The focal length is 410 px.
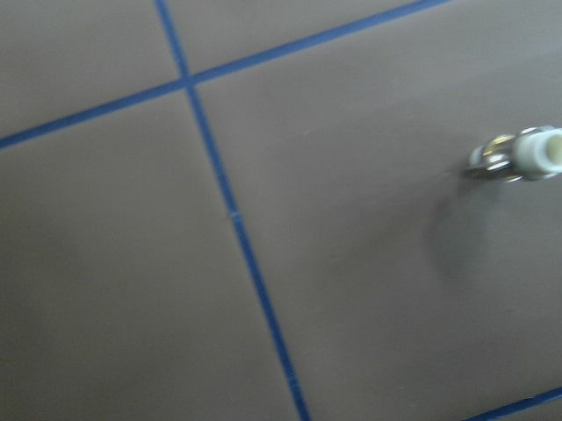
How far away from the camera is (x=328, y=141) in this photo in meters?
0.37

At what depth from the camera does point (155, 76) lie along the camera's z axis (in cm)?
36.6

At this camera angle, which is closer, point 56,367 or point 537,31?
point 537,31

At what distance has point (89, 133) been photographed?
37.0 cm

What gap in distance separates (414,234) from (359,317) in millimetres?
91

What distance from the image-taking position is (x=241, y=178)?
14.60 inches

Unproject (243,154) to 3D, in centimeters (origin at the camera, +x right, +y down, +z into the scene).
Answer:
(-3.4, -5.3, 37.0)

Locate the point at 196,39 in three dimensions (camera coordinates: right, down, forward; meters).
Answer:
(-0.076, -0.155, 0.363)

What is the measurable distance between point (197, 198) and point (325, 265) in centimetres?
13.2

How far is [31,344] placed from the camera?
382 mm

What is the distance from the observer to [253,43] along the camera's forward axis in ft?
1.19

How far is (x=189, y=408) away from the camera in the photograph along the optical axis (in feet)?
1.26

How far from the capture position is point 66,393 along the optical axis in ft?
1.26

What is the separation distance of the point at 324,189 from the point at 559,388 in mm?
289

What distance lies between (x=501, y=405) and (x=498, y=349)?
0.05 metres

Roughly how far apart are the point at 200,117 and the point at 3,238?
8.44 inches

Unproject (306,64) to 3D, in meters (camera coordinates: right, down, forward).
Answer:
(0.022, -0.132, 0.364)

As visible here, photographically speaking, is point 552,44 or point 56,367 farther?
point 56,367

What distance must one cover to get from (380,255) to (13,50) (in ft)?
1.25

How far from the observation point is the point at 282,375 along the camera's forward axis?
38.2 centimetres
